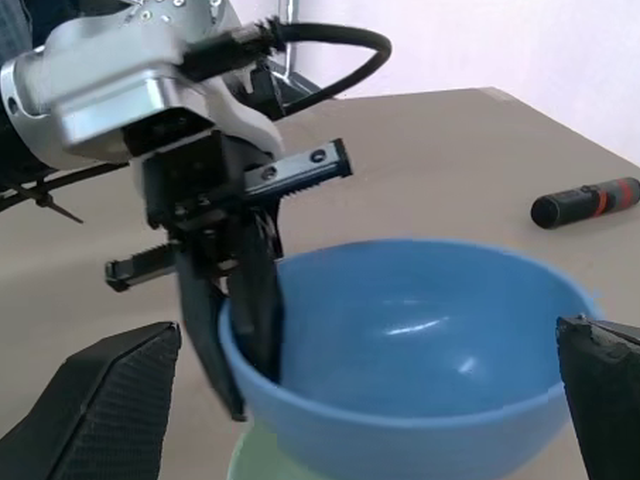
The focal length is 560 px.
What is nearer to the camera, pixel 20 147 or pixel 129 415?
pixel 129 415

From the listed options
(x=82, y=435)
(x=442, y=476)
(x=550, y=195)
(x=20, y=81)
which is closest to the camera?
(x=82, y=435)

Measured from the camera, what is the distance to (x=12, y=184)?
11.16 inches

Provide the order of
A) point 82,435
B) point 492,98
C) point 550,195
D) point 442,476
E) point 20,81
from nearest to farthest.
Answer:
point 82,435, point 442,476, point 20,81, point 550,195, point 492,98

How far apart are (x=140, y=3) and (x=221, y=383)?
0.157 meters

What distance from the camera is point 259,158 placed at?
0.791 feet

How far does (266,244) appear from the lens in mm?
224

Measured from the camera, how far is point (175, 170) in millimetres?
216

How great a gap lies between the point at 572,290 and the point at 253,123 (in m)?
0.146

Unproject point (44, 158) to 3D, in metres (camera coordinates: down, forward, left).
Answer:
(-0.039, 0.269, 0.133)

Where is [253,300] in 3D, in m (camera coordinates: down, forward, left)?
(0.023, 0.212, 0.025)

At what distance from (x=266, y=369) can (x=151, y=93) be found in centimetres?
10.5

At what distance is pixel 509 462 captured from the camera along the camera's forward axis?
0.177 meters

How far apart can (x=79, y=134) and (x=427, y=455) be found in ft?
0.511

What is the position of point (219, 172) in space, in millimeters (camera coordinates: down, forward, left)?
(-25, 215, 38)

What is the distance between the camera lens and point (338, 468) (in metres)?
0.180

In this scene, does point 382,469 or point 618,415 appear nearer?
point 618,415

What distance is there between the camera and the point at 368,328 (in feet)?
0.890

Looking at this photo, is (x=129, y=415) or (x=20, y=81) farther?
(x=20, y=81)

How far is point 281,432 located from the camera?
0.187 metres

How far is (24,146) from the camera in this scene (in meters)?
0.263

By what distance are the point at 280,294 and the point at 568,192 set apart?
46.8 cm

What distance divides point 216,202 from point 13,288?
0.305 m
